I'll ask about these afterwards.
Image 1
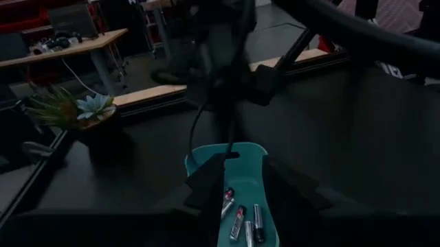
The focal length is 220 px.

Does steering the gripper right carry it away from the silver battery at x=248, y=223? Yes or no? no
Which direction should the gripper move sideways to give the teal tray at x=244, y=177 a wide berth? left
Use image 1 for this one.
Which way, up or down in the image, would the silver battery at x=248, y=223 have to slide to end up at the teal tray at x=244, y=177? up
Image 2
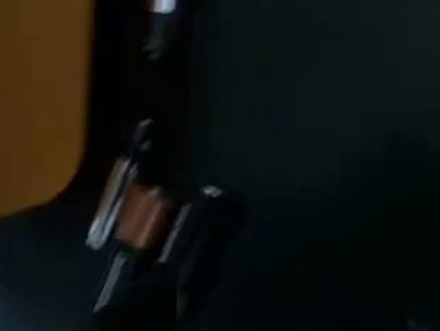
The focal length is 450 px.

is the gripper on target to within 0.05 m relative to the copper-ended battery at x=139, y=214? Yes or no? yes
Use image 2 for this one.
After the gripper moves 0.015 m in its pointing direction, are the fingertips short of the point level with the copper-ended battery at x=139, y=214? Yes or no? yes
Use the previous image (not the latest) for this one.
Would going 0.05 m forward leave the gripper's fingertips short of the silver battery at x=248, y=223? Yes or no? yes
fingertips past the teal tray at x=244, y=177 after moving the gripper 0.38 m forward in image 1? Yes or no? yes
